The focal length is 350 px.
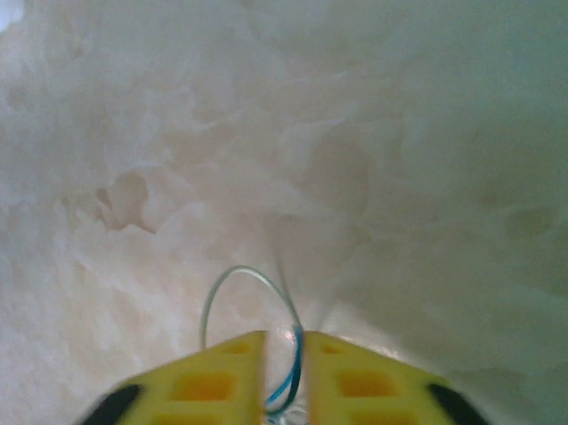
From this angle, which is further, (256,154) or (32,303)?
(32,303)

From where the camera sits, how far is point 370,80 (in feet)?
0.31

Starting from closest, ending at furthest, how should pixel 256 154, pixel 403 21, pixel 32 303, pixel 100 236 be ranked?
pixel 403 21 < pixel 256 154 < pixel 100 236 < pixel 32 303

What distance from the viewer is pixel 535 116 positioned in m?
0.08

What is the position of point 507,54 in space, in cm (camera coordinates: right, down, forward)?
(5.0, -3.6, 7.8)

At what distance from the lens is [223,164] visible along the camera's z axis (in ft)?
0.41

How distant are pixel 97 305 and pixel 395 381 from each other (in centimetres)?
16.7

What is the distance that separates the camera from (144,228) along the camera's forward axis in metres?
0.15

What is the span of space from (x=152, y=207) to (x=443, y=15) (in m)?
0.12

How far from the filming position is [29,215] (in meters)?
0.21

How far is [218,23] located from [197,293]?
0.10 meters

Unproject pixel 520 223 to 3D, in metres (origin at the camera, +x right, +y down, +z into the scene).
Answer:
(0.055, 0.003, 0.080)

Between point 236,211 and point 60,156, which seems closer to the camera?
point 236,211

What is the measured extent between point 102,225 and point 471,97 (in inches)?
6.42

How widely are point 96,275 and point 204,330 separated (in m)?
0.08

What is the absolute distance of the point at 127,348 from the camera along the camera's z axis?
0.559ft

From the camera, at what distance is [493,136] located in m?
0.08

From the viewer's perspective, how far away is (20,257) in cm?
22.5

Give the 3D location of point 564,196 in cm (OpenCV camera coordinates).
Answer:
(6.1, -0.3, 7.5)

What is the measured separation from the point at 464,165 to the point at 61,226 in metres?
0.20

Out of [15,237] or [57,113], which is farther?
[15,237]

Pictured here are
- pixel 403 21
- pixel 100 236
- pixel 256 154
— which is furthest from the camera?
pixel 100 236

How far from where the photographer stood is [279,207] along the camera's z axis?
0.12 m
